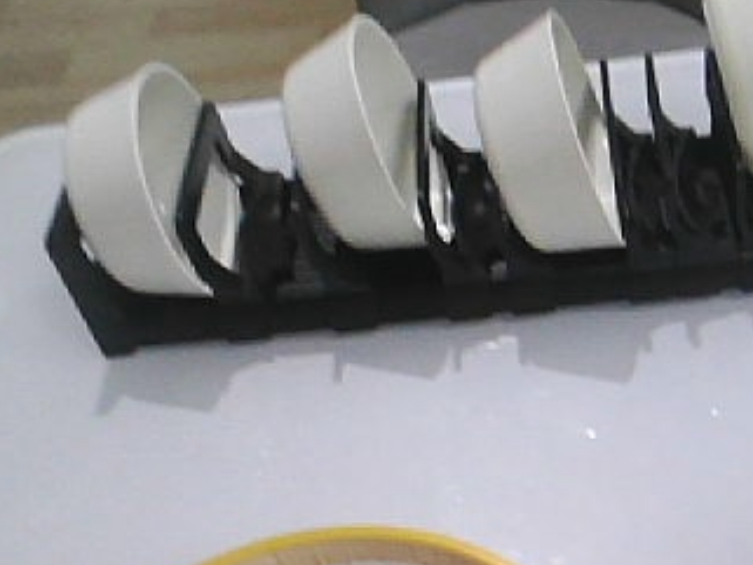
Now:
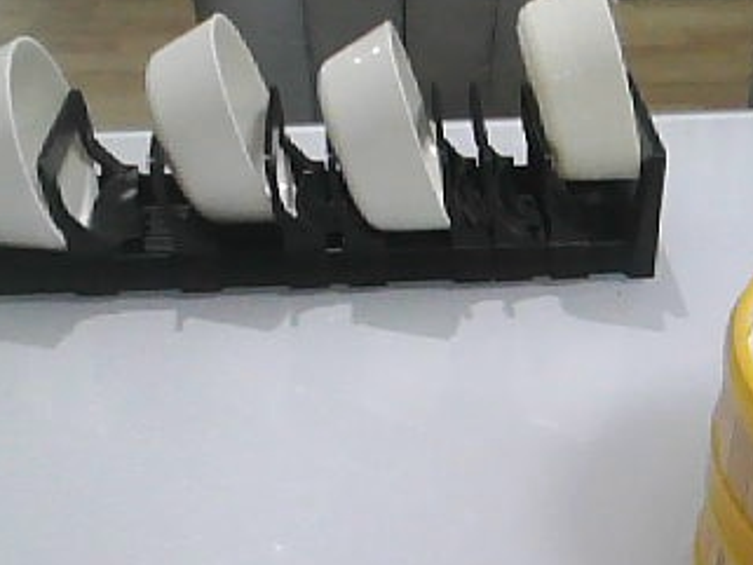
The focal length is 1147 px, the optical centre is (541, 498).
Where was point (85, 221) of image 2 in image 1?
[229, 260]
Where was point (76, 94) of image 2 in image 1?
[209, 110]
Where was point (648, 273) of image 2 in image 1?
out of view
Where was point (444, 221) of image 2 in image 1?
[617, 239]
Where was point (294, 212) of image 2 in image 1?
[449, 229]
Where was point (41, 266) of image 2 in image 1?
[188, 314]
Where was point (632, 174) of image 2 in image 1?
out of view
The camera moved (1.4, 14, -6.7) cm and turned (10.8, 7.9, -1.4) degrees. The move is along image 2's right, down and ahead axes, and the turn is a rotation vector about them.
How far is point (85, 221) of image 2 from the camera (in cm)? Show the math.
Same point in image 1: (229, 260)
Lens distortion: small
Without the rotation = (229, 260) rotated by (-10.8, -7.9, 1.4) degrees = (64, 464)
Disparity in y = 464 - 221 = 243 px
Pixels from centre = 464 - 498 = -34 px
Depth = (focal length * move down - pixels from centre * move ahead) / disparity = (1147 * 14 - (-34) * (-6.7)) / 243 = (16058 - 227.8) / 243 = 15830.2 / 243 = 65.1 cm
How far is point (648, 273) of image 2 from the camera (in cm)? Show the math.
Same point in image 1: out of view, so can't triangulate
Depth by eye ~ 69.3 cm
